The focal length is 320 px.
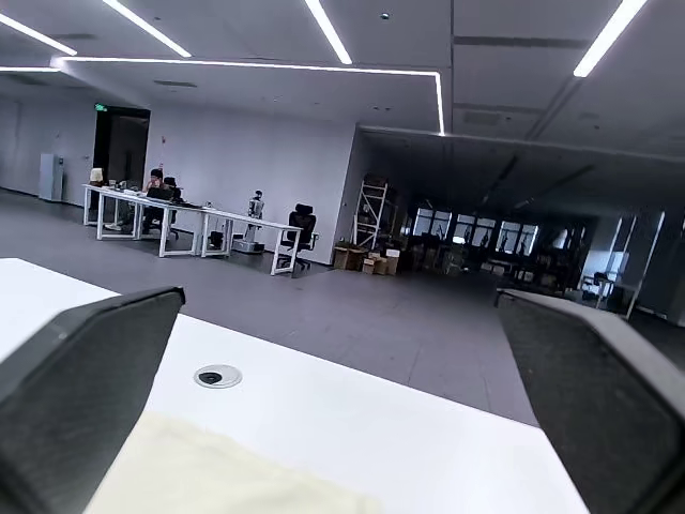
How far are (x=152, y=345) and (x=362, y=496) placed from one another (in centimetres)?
27.3

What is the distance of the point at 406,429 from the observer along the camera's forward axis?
381 mm

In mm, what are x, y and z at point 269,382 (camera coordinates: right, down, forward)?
(-95, 141, 431)

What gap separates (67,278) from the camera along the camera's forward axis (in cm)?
67.3

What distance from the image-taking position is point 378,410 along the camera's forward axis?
16.07 inches

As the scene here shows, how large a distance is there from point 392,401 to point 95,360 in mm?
419

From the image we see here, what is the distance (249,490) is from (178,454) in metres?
0.08

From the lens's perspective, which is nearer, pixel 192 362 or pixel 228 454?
pixel 228 454

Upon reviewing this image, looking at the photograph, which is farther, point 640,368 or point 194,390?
point 194,390

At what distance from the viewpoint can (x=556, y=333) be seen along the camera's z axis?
68mm

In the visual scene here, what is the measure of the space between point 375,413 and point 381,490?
114mm

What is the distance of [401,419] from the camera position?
401mm

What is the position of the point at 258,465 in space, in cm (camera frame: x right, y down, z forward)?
(-7.5, 17.1, 29.5)

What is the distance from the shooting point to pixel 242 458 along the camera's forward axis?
299 millimetres

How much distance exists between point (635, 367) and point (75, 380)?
0.09m

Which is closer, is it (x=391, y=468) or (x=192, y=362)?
(x=391, y=468)

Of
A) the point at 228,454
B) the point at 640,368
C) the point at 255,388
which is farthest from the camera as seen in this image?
the point at 255,388

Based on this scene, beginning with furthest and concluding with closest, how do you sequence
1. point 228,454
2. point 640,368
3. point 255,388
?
point 255,388 > point 228,454 > point 640,368

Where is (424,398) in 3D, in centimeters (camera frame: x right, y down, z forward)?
(11.6, 17.1, 45.3)

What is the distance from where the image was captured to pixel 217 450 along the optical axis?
0.30 m

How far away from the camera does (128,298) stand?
7.4cm

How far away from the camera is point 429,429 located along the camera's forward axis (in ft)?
1.27
